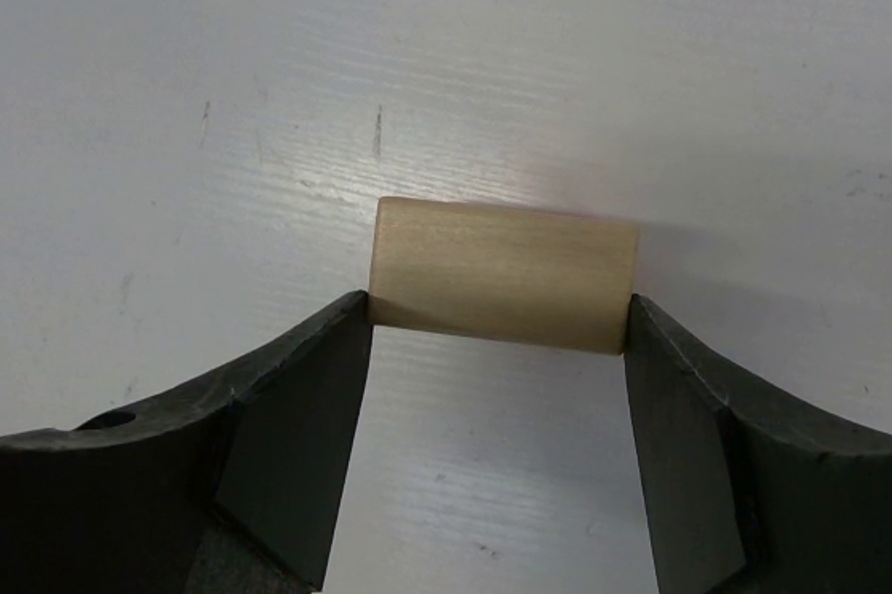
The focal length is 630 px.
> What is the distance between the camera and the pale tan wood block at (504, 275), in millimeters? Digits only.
139
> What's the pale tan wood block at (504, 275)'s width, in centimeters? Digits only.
3.0
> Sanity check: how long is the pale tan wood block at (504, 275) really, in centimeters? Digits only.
5.8
